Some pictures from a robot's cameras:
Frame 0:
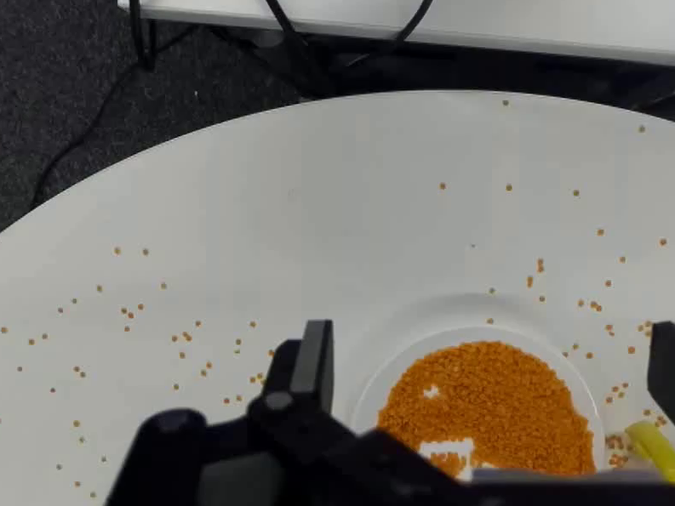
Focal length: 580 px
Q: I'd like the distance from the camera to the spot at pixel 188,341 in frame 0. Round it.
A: 46 cm.
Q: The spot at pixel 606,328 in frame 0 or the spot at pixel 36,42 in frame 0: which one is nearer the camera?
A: The spot at pixel 606,328 in frame 0.
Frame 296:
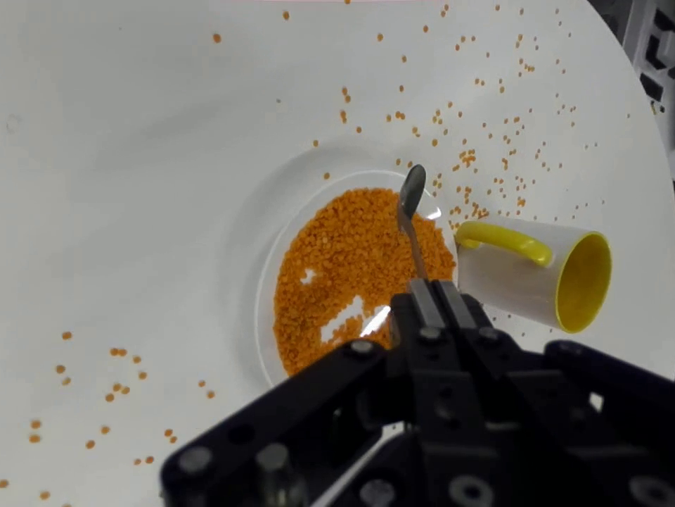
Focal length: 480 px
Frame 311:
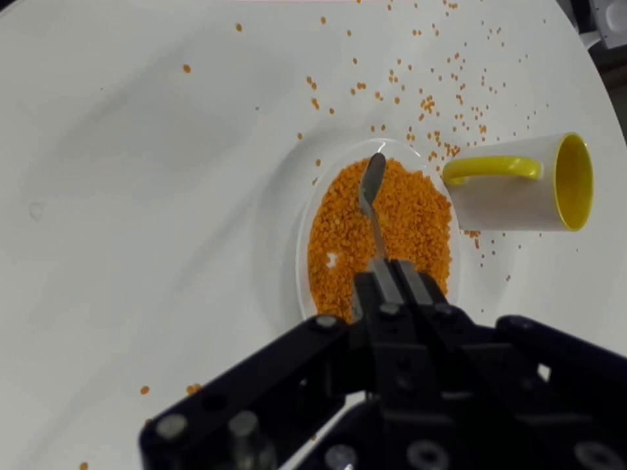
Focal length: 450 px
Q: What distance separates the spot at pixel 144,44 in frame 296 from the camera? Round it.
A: 25 cm.
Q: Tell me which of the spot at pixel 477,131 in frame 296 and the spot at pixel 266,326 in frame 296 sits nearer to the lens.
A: The spot at pixel 266,326 in frame 296.
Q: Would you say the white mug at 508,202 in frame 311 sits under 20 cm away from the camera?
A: No.
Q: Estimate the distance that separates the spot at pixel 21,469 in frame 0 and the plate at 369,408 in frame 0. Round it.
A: 29 cm.
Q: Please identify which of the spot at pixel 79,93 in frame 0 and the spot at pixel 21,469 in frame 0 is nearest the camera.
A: The spot at pixel 21,469 in frame 0.
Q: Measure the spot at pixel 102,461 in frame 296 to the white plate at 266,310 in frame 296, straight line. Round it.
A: 13 cm.
